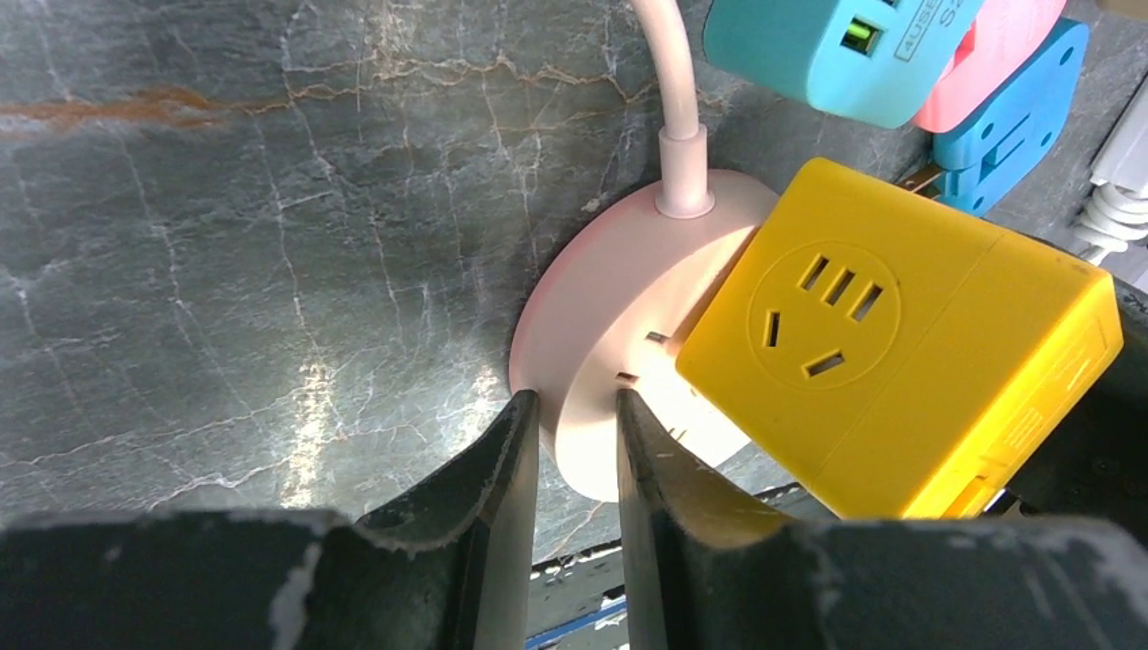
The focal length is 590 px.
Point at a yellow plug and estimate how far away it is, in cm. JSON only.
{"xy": [902, 339], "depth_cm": 10.6}
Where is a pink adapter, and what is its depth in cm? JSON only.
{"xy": [1022, 27], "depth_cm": 16.7}
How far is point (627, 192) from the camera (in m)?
0.148
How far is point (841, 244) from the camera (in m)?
0.118
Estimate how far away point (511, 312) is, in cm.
15.1
